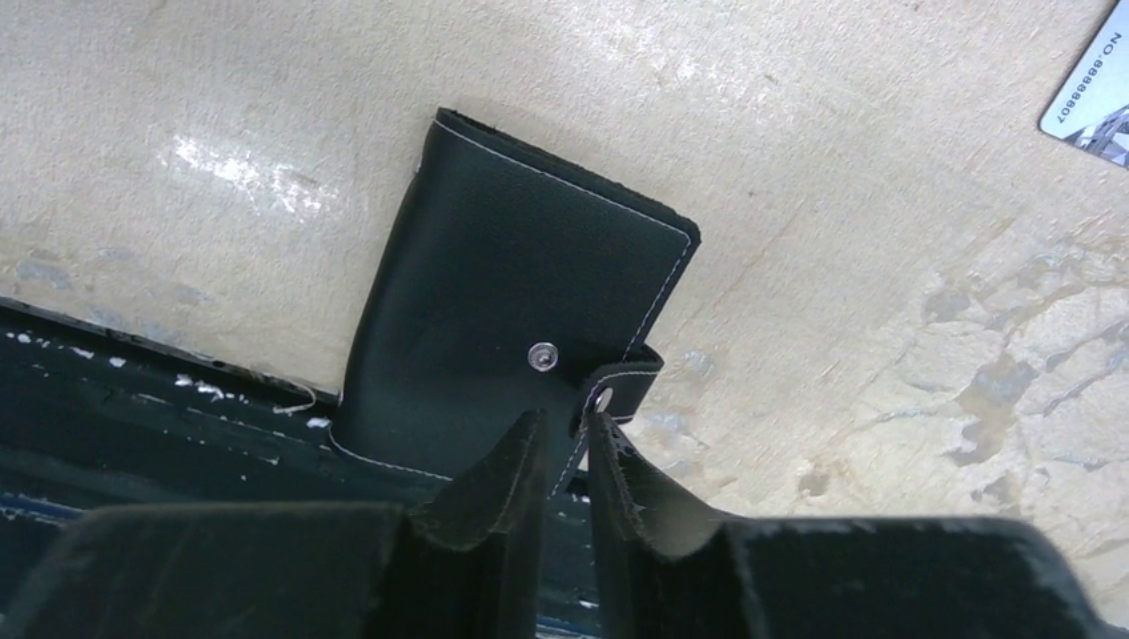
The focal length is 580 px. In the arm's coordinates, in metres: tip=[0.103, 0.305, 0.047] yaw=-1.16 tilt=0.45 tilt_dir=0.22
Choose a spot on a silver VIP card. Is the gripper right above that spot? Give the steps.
Silver VIP card: pixel (1088, 113)
Where the gripper would land: (561, 386)
Error right in the picture ≈ 0.159 m
Error up in the picture ≈ 0.076 m
Picture right, in the arm's axes = (cos(yaw), sin(yaw)) = (cos(-1.16), sin(-1.16)) = (0.399, -0.917)
Picture up, in the arm's axes = (-sin(yaw), cos(yaw)) = (0.917, 0.399)
Move = error right × picture right + error up × picture up = 0.159 × (0.399, -0.917) + 0.076 × (0.917, 0.399) = (0.133, -0.115) m
Goal = tip + move = (0.103, 0.305) + (0.133, -0.115) = (0.236, 0.190) m
Distance to move = √(0.133² + (-0.115)²) = 0.176 m
Lined up (within 0.02 m)? 0.176 ≥ 0.02, so no
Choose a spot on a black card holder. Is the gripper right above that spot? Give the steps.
Black card holder: pixel (534, 258)
Where the gripper would land: (561, 386)
Error right in the picture ≈ -0.007 m
Error up in the picture ≈ 0.039 m
Picture right, in the arm's axes = (cos(yaw), sin(yaw)) = (cos(-1.16), sin(-1.16)) = (0.399, -0.917)
Picture up, in the arm's axes = (-sin(yaw), cos(yaw)) = (0.917, 0.399)
Move = error right × picture right + error up × picture up = -0.007 × (0.399, -0.917) + 0.039 × (0.917, 0.399) = (0.033, 0.022) m
Goal = tip + move = (0.103, 0.305) + (0.033, 0.022) = (0.136, 0.327) m
Distance to move = √(0.033² + 0.022²) = 0.040 m
Lined up (within 0.02 m)? 0.040 ≥ 0.02, so no
